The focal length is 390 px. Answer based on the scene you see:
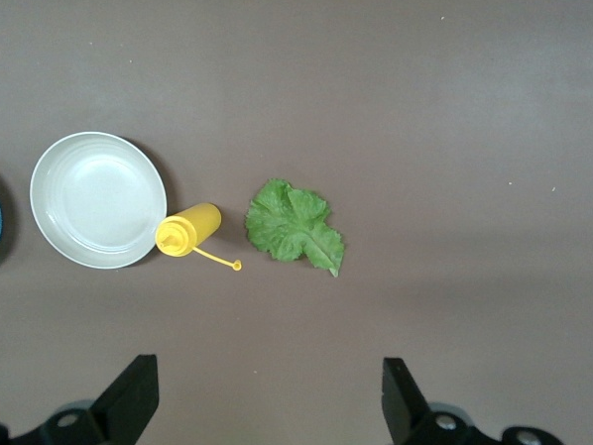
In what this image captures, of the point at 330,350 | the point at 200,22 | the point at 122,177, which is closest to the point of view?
the point at 200,22

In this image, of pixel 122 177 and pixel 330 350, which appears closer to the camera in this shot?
pixel 122 177

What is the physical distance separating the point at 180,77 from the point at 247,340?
40.7 cm

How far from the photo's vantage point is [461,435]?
98 millimetres

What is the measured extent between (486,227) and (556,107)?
19.1 cm

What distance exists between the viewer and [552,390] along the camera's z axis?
2.016ft

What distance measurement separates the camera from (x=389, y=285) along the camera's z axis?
58.8cm

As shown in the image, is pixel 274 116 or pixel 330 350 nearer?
pixel 274 116

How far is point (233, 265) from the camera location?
1.834 feet

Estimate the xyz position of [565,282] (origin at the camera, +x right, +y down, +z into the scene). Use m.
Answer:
(0.413, 0.093, 0.580)

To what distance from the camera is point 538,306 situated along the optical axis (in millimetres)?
588

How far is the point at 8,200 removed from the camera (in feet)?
1.897

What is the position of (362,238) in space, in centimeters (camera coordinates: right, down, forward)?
(9.9, 2.4, 57.6)

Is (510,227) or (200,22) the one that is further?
(510,227)

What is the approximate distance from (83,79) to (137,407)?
0.549 metres

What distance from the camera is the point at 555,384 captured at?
612 mm

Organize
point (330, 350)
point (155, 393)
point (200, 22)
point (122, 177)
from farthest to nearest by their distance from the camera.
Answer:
1. point (330, 350)
2. point (122, 177)
3. point (200, 22)
4. point (155, 393)

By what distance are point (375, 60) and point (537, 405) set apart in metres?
0.607

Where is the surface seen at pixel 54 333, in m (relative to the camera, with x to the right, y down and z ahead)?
(-0.393, 0.180, 0.617)

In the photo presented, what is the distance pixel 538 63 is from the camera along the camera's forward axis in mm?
524

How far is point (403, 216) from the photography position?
56.8 cm

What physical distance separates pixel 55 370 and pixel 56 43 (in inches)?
20.00

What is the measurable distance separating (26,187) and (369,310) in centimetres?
55.3
